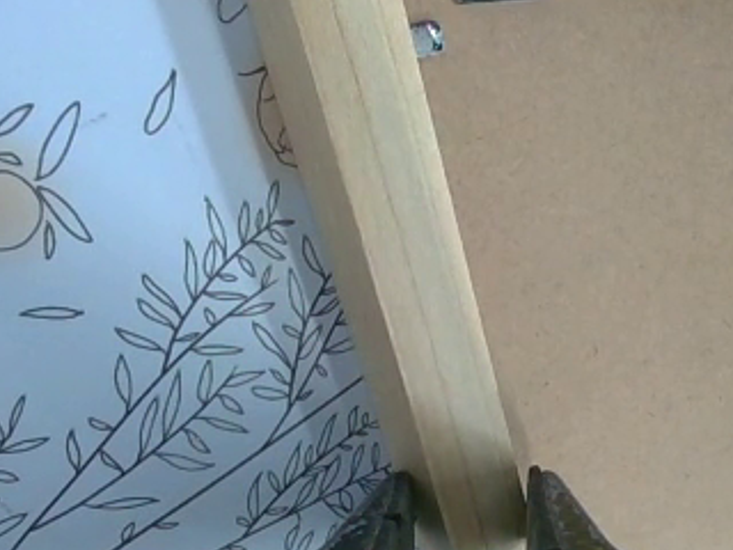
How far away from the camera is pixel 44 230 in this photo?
12.0cm

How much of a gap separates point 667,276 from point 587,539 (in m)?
0.067

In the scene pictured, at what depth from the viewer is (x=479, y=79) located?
0.136 m

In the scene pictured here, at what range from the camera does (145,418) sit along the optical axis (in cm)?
12.9

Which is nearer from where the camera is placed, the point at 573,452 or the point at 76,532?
the point at 76,532

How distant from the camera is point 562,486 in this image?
0.130m

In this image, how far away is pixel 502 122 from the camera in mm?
139

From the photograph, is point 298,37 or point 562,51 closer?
point 298,37

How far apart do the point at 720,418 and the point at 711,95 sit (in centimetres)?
6.3

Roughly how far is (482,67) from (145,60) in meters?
0.047

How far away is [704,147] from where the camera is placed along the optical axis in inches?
6.17

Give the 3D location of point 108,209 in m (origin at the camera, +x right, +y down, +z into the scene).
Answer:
(-0.033, -0.008, 0.123)

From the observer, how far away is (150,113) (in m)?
0.123

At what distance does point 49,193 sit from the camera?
0.392ft

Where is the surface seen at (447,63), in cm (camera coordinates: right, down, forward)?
(1.2, -3.0, 13.4)

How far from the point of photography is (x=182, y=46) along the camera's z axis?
124 mm

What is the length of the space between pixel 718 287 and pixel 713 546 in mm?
57

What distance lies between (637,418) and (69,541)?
0.099m

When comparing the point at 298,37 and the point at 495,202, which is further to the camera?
the point at 495,202

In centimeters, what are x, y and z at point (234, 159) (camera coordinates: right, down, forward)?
(-1.8, -1.6, 12.9)

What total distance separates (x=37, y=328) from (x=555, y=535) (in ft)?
0.234
